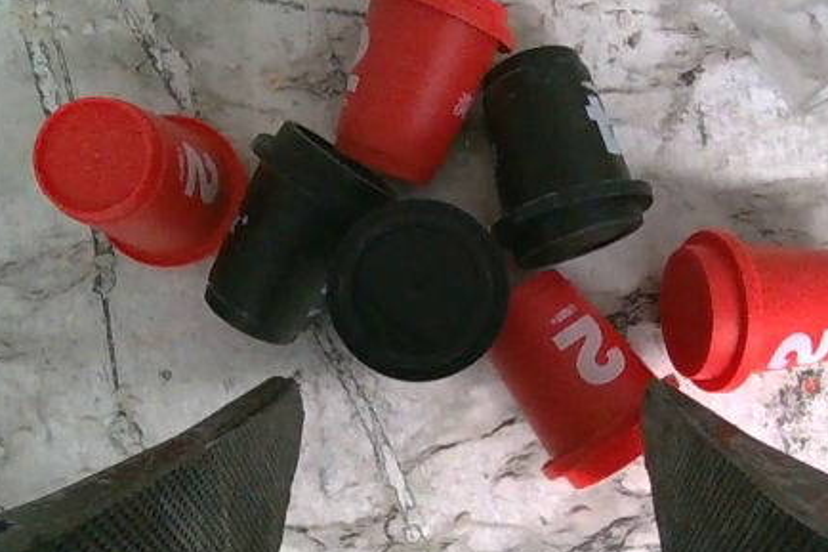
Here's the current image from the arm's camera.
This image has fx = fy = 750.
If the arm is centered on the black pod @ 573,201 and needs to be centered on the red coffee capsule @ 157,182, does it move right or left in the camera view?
left

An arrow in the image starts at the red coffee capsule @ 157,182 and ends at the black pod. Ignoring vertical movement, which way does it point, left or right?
right

